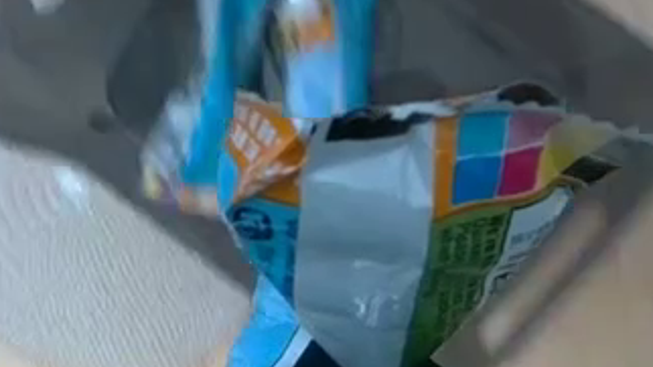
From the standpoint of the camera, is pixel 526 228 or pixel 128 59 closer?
pixel 526 228

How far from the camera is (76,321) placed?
0.311 metres

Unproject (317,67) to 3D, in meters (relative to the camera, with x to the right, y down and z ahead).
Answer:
(-0.004, -0.041, 0.241)

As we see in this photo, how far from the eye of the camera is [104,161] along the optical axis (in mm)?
233

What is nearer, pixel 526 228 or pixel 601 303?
pixel 526 228

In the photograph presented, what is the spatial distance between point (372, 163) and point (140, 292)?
0.818 ft

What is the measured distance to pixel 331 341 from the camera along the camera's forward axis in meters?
0.082

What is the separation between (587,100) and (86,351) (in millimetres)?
253

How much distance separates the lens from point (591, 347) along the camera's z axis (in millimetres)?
274

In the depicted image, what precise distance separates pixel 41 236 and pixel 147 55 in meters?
0.109

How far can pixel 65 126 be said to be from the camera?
229mm

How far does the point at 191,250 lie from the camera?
29.2cm

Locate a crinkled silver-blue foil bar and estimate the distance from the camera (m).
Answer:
[414, 234], 0.078 m

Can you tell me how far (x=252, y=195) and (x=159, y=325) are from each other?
0.799ft

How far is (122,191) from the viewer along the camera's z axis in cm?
23.3

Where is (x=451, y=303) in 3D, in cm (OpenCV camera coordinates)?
(1.5, 1.5, 8.1)

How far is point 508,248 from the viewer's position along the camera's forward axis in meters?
0.081

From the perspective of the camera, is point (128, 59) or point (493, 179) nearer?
point (493, 179)
